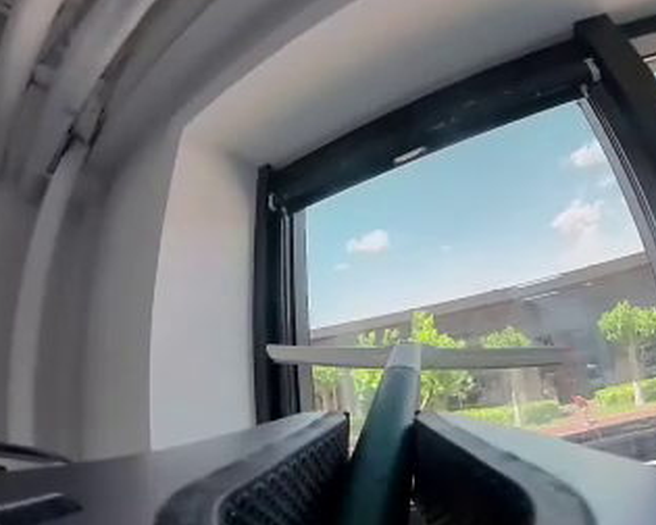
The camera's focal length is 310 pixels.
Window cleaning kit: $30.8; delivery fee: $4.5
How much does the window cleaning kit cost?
$30.8
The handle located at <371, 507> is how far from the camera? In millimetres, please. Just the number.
82
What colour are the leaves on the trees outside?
Green
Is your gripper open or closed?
Closed around an object
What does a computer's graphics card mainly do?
It processes and renders images for the display.
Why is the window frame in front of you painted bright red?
The window frame isn't red; it's black.
